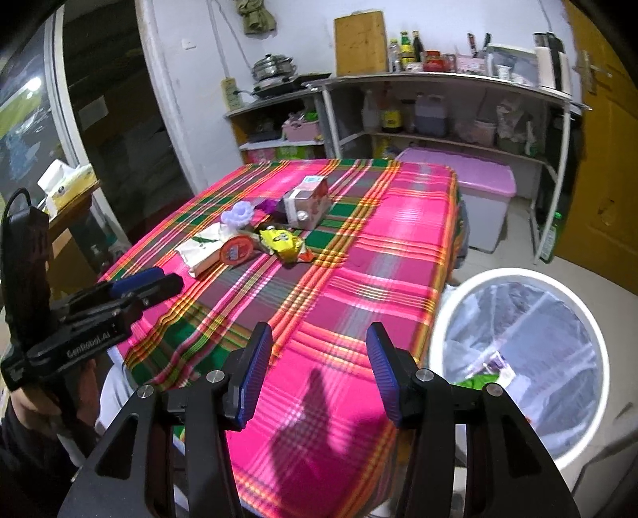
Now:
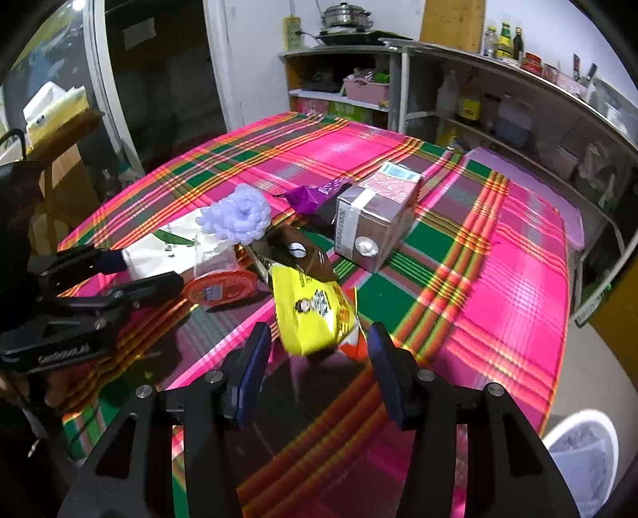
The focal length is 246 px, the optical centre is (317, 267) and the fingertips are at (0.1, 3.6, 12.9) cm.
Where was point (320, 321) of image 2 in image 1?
[285, 242]
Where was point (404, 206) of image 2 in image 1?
[317, 193]
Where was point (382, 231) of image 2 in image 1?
[305, 204]
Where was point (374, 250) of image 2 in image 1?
[306, 215]
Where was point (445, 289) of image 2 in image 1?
[351, 226]
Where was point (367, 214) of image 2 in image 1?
[297, 199]
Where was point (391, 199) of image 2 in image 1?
[308, 190]
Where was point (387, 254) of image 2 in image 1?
[317, 220]
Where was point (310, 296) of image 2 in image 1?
[279, 235]
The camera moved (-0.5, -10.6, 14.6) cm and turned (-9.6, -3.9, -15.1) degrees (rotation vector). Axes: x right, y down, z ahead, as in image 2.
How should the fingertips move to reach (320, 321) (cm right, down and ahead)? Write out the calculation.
Same point in image 1: (285, 242)
Lens distortion: small
With the camera's turn undone = (285, 242) rotated by (9.6, 3.9, 15.1) degrees = (314, 194)
Parallax in y = 194 - 321 = -127 px
Pixels from centre = 194 - 267 = -73 px
Depth = (focal length · move down - pixels from centre · move ahead) / parallax = (246 · (-10.6) - (-73) · 14.6) / (-127) = (-2607.6 - (-1065.8)) / (-127) = -1541.8 / (-127) = 12.1 cm
Right of the camera = (x - centre x) · depth / focal length = (320 - 317) · 12.1 / 246 = 0.1 cm
Down from the camera = (y - centre y) · depth / focal length = (321 - 267) · 12.1 / 246 = 2.7 cm
From the fingertips = (right, down, depth) - fingertips = (0.1, 2.7, 12.1) - (0.1, 3.6, 12.9) = (0.0, -0.9, -0.8) cm
If I closed now, would that point be between the fingertips? maybe
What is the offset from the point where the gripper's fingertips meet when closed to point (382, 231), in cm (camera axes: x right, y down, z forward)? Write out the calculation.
Same point in image 1: (305, 204)
Lens distortion: small
With the camera's turn undone = (305, 204) rotated by (9.6, 3.9, 15.1) degrees = (345, 159)
Parallax in y = 159 - 231 = -72 px
Pixels from centre = 159 - 267 = -108 px
Depth = (focal length · move down - pixels from centre · move ahead) / parallax = (246 · (-10.6) - (-108) · 14.6) / (-72) = (-2607.6 - (-1576.8)) / (-72) = -1030.8 / (-72) = 14.3 cm
Right of the camera ≈ 3.9 cm
Down from the camera ≈ -2.2 cm
From the fingertips = (right, down, depth) - fingertips = (3.9, -2.2, 14.3) - (0.1, 3.6, 12.9) = (3.8, -5.8, 1.4) cm
If I closed now, would that point be between the fingertips? no
